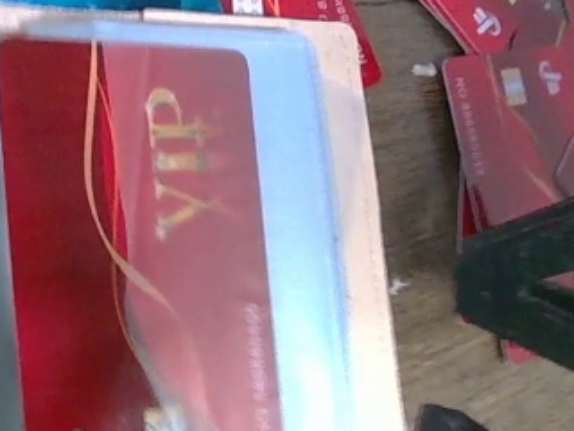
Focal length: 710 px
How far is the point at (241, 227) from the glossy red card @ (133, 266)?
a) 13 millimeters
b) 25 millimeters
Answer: b
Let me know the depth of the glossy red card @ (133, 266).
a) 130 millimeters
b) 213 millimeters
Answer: a
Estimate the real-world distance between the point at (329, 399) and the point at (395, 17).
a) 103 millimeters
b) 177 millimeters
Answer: a
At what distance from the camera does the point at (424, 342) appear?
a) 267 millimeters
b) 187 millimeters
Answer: b
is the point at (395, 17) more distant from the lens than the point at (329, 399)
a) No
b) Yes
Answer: b
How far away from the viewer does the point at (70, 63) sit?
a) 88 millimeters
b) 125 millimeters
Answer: b
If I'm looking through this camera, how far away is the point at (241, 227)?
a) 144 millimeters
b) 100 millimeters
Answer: a
